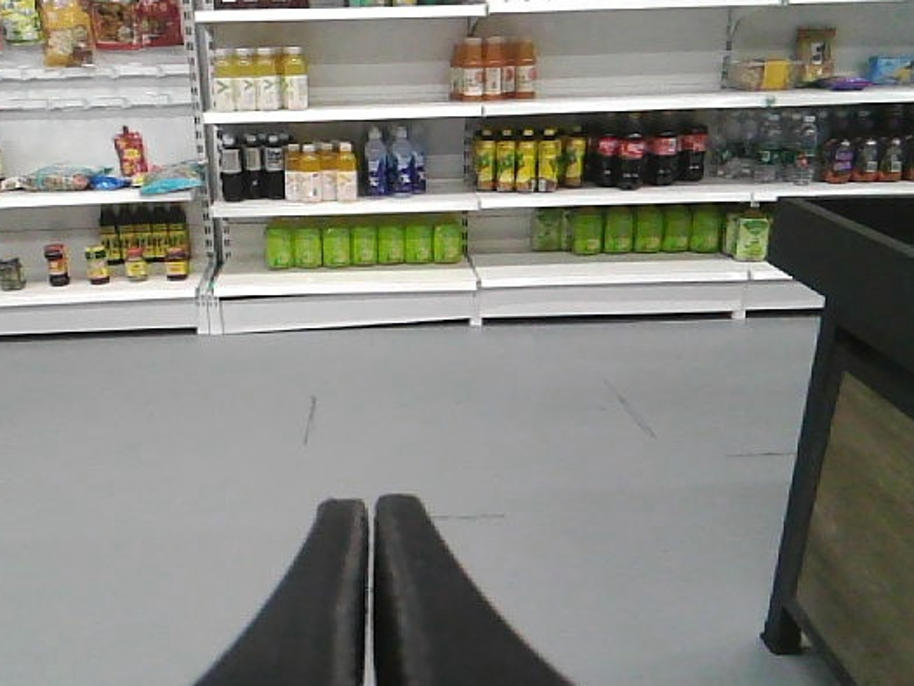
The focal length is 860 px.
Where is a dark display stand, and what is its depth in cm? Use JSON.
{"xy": [848, 556], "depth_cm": 122.1}
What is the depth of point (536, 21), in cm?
293.3
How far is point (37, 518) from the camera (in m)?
1.905
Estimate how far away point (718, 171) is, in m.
3.067
